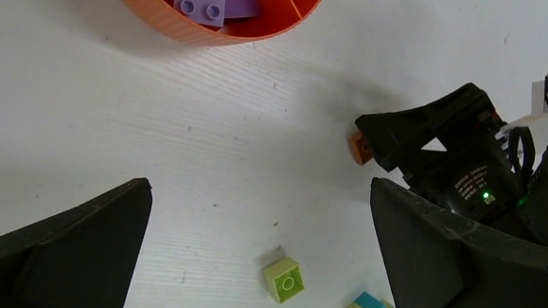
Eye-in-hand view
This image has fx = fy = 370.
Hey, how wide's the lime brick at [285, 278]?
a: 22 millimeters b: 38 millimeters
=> b
